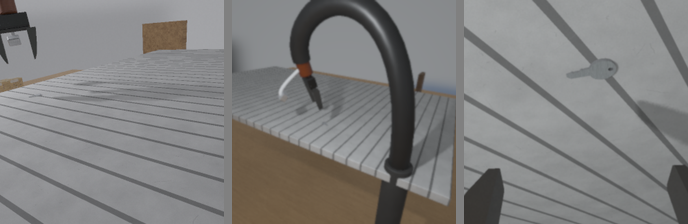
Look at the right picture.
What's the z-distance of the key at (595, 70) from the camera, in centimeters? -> Maybe 22.9 centimeters.
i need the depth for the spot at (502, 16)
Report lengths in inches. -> It's roughly 7.1 inches from the lens.
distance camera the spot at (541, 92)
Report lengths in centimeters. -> I'd say 24.7 centimeters.
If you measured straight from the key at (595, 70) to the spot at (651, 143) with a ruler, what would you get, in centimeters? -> My estimate is 15.8 centimeters.
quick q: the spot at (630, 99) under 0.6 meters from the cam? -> Yes.
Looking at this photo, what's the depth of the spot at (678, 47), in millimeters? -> It's about 223 millimeters away.
